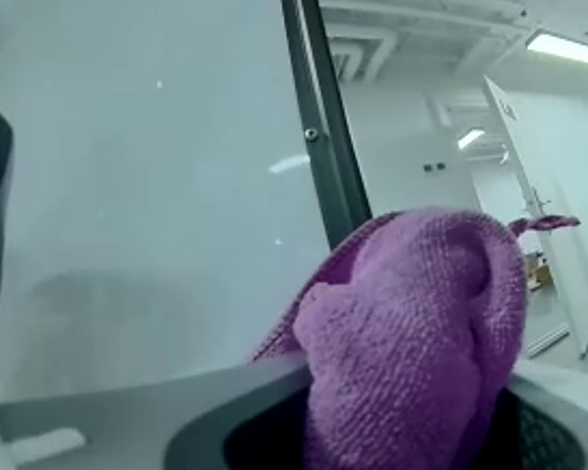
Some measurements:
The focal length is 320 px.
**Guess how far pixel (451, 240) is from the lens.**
Around 75mm

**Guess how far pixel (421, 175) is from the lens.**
Around 2077mm

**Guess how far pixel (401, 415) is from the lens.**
Around 60mm

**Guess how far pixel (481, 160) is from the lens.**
Around 3498mm

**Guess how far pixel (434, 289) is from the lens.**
Around 68mm

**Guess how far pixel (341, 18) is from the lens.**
Around 1667mm

